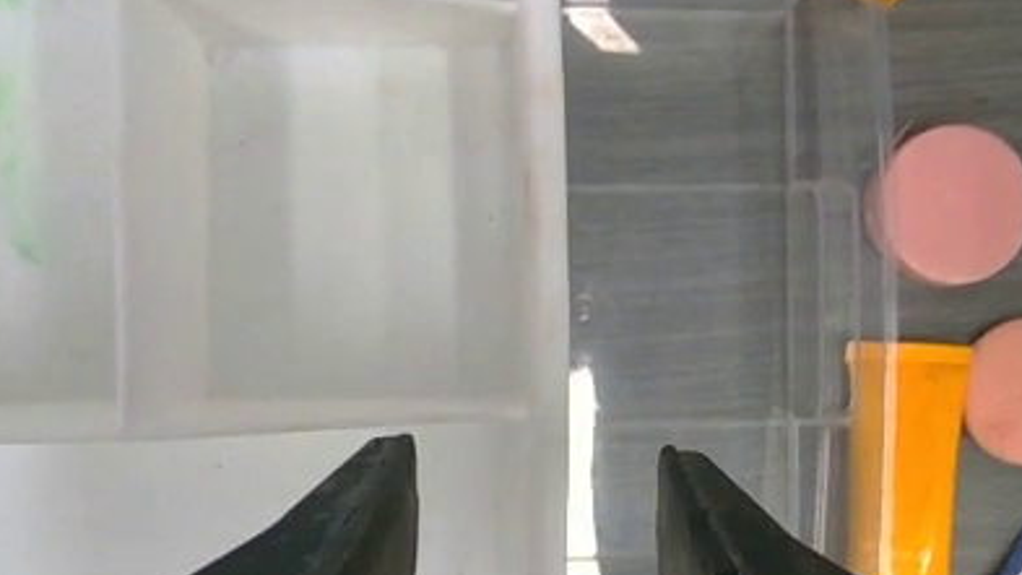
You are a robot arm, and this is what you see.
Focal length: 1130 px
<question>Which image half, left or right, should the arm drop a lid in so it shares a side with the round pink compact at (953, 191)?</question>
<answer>Right</answer>
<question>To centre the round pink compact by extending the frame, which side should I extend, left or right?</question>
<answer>Right</answer>
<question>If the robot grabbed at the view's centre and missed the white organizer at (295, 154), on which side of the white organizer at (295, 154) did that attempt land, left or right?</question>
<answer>Right</answer>
